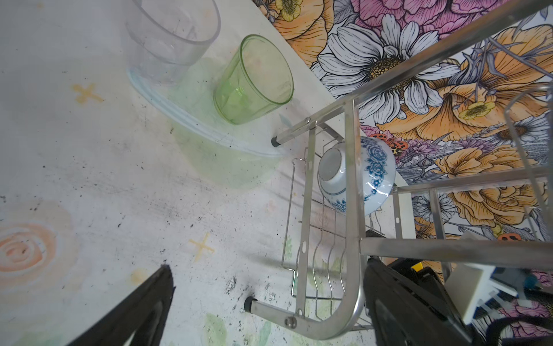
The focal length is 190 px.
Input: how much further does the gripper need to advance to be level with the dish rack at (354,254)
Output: Approximately 51 millimeters
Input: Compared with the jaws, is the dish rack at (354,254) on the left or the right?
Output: Right
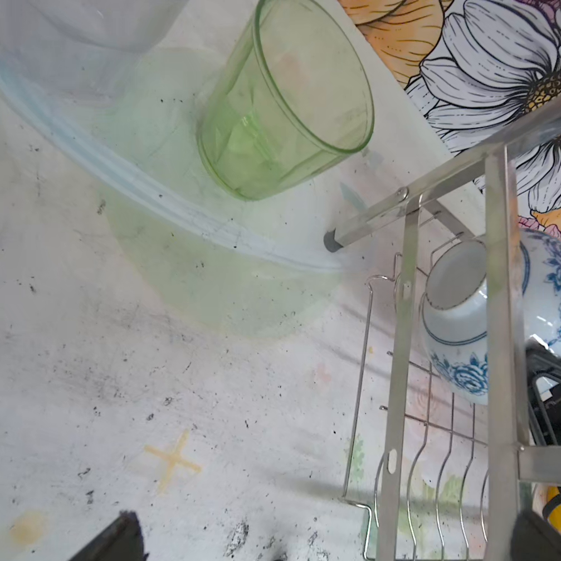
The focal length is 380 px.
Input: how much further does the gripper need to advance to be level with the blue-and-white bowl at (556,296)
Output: Approximately 129 millimeters
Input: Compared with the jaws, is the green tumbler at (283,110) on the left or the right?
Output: Left
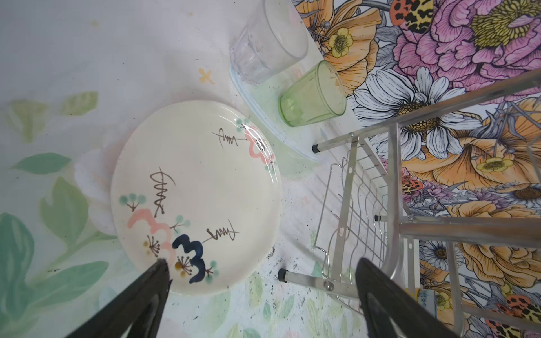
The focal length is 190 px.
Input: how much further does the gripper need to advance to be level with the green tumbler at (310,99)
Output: Approximately 229 millimeters
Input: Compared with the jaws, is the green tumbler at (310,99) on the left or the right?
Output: Right
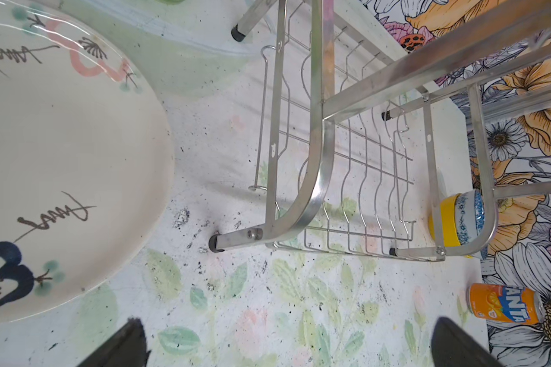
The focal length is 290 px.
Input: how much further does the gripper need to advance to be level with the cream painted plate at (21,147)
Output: Approximately 125 millimeters
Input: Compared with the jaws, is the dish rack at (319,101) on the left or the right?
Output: Right
